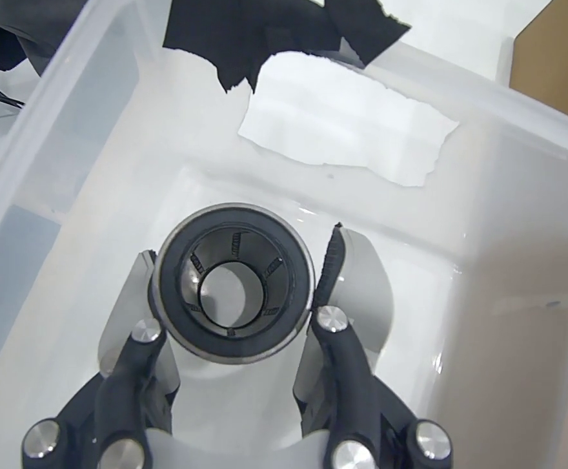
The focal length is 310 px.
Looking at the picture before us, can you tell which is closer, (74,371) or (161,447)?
(161,447)

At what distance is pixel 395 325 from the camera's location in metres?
0.173

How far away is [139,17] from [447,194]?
0.431 feet

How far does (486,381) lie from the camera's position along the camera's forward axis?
0.467 ft

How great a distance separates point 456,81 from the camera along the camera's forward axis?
92 mm

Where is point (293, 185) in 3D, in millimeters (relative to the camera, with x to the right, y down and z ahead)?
(4, -27, 171)

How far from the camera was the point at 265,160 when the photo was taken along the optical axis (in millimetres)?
158

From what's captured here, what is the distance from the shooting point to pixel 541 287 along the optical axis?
0.135 metres

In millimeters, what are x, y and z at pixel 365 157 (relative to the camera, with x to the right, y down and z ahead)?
(32, -31, 131)

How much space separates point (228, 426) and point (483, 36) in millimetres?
314

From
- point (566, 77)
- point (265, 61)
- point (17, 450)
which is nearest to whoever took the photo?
point (265, 61)

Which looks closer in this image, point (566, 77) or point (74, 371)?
point (74, 371)

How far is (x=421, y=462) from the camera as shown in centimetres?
6.6

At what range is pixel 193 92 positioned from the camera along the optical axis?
0.406ft

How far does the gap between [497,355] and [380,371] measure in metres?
0.055

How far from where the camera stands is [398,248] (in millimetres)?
184

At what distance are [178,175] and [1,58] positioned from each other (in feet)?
1.218
